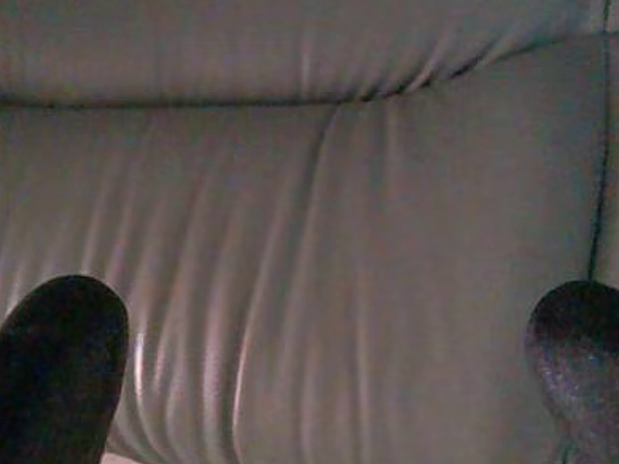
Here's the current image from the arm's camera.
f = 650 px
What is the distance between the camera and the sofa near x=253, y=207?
334 millimeters.
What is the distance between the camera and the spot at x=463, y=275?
288 millimeters.
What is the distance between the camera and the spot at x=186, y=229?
342 millimeters.
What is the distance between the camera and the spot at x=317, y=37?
357 millimeters.
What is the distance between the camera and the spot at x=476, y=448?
270 millimeters.
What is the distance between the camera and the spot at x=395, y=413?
286 millimeters.
